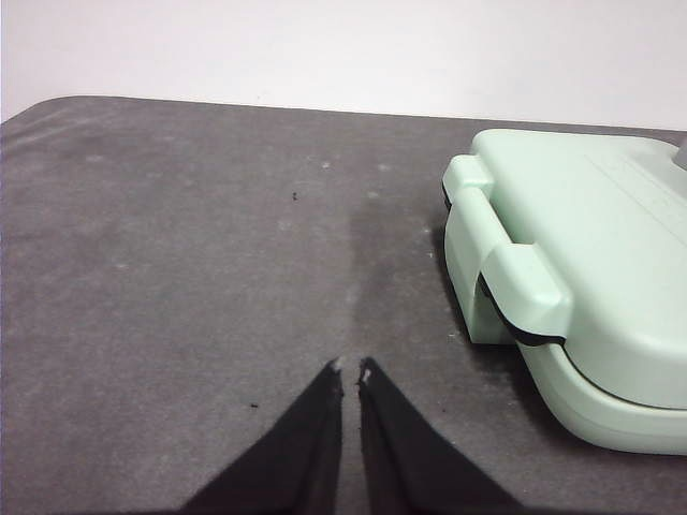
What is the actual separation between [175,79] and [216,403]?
0.551m

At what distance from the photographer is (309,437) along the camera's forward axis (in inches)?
3.31

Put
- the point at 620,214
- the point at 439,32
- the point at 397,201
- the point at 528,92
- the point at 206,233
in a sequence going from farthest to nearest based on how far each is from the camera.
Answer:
the point at 528,92 > the point at 439,32 > the point at 397,201 > the point at 206,233 > the point at 620,214

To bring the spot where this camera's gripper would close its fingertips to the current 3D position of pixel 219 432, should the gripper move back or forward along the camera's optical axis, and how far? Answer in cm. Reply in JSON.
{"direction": "forward", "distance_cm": 11.8}

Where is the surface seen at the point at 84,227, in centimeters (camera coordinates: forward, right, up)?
(38.9, -21.2, 2.4)

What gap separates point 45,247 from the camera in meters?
0.364

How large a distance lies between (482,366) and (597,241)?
0.096 meters

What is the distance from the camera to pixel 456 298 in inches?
13.51

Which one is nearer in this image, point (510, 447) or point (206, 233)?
point (510, 447)

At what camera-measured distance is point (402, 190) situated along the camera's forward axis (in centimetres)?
48.7

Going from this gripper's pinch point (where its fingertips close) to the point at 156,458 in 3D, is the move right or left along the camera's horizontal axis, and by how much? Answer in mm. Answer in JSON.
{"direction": "left", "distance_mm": 92}

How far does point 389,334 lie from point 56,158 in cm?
40.5

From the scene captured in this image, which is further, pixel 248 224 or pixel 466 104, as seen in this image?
pixel 466 104

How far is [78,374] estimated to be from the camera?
265 mm

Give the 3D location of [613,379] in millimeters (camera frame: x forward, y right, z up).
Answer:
(200, 107, -50)

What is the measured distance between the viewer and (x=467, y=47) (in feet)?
2.168

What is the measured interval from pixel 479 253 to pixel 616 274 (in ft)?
0.234

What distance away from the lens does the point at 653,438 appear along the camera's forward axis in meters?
0.214

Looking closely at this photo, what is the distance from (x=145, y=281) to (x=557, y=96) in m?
0.619

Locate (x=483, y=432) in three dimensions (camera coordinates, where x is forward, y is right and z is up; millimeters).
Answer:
(250, 67, -90)

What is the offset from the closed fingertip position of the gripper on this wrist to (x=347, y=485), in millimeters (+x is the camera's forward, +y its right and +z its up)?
(100, -3, -74)

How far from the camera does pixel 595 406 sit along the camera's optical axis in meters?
0.209

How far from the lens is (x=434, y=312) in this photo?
329mm

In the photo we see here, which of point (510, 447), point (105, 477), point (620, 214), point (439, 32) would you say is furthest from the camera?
point (439, 32)

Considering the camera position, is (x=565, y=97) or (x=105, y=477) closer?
(x=105, y=477)

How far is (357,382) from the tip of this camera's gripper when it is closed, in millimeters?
155

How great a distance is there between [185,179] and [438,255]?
25.9 cm
